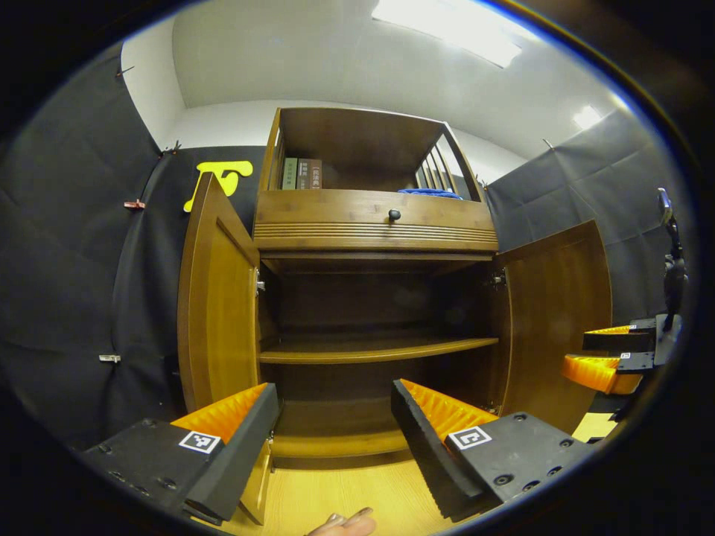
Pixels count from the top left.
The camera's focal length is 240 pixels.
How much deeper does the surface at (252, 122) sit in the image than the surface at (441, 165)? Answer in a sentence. Relative to the camera, the surface at (252, 122) is deeper than the surface at (441, 165) by 28.2 in.
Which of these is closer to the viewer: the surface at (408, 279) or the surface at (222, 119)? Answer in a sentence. Of the two, the surface at (408, 279) and the surface at (222, 119), the one nearest the camera is the surface at (408, 279).
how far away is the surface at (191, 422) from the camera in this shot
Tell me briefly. The surface at (191, 422) sits 2.6 in from the camera.
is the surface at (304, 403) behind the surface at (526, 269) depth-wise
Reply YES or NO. YES
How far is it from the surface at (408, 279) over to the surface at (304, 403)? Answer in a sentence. Measured point to point, the surface at (408, 279) and the surface at (304, 403) are 24.6 in apart.
